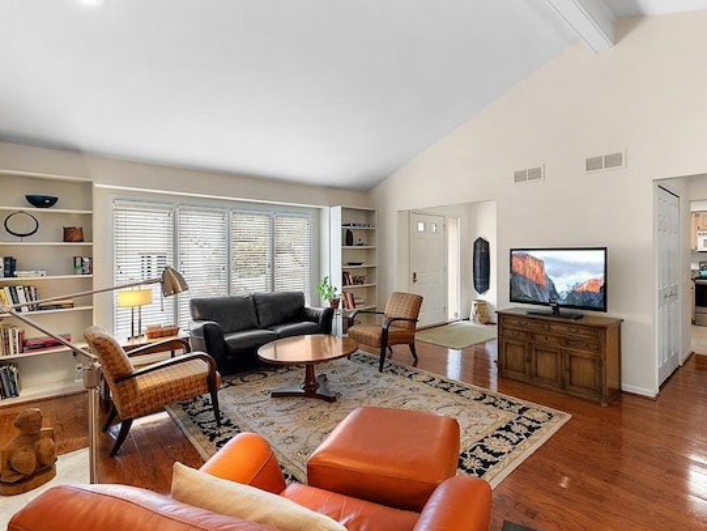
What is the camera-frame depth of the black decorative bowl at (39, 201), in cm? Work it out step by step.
Opposite edges: (24, 197), (58, 199)
Physical size across the line of sight ≈ 34.2 cm
Apparent size = √((58 - 24)² + (199 - 197)²) = 34 px
Focal length ≈ 380 px
Distance = focal length × physical size / apparent size = 380 × 34.2 / 34 = 382.2 cm
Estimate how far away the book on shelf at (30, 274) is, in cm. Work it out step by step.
Opposite edges: (14, 274), (46, 274)
Physical size across the line of sight ≈ 31.8 cm
Apparent size = 46 - 14 = 32 px
Distance = focal length × physical size / apparent size = 380 × 31.8 / 32 = 377.6 cm
